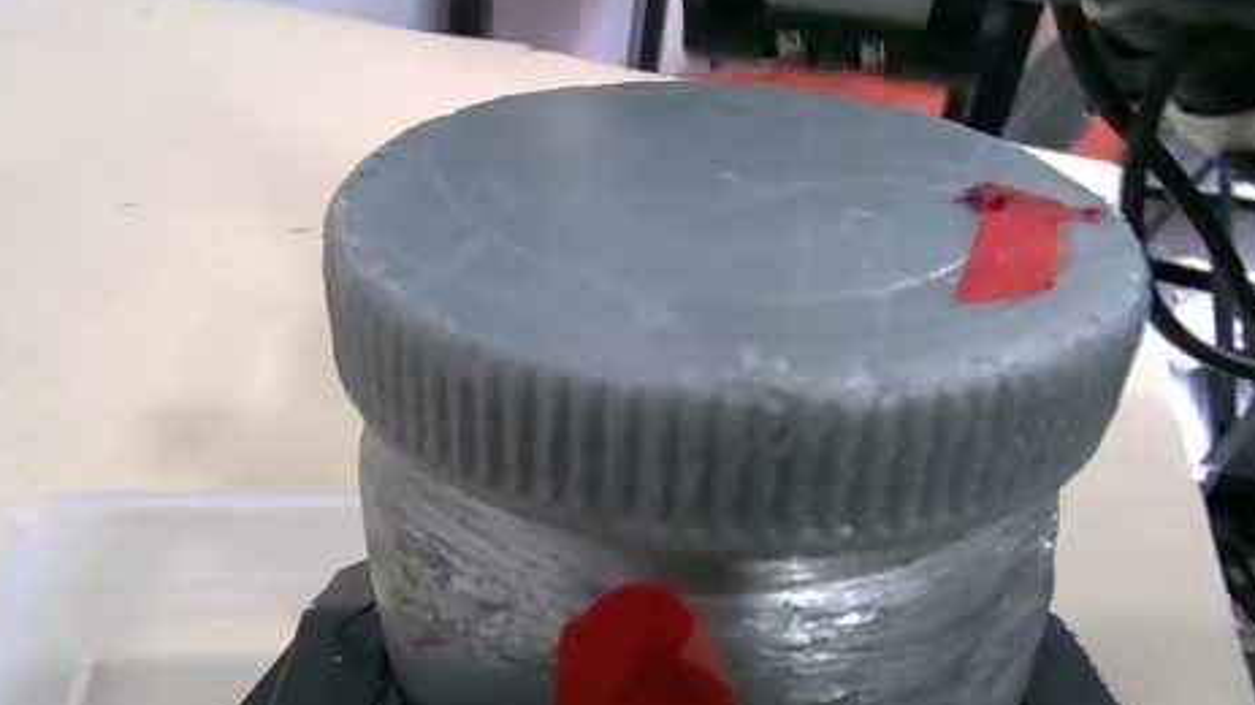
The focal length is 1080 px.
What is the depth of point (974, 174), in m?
0.070
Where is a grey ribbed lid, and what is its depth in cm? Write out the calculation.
Position in the image: (662, 315)
Endpoints: (328, 296), (1134, 340)
Span in the image = √((1134 − 328)² + (340 − 296)²) = 807 px
Actual span ≈ 4.4 cm
Depth = focal length × actual span / span in the image = 1080 × 4.4 / 807 = 5.9 cm
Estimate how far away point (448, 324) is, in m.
0.054
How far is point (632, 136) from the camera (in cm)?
7.4
